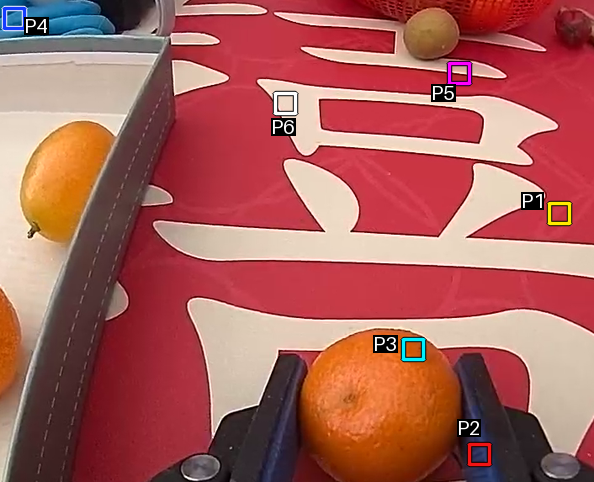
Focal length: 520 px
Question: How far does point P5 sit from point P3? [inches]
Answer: approx. 7 inches

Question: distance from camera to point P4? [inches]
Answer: approx. 8 inches

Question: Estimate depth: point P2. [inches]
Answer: approx. 3 inches

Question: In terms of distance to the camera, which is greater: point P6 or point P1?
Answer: point P6

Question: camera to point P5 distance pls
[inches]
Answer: approx. 9 inches

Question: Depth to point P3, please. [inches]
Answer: approx. 4 inches

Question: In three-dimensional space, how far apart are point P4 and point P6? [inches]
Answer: approx. 6 inches

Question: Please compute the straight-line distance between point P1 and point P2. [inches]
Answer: approx. 5 inches

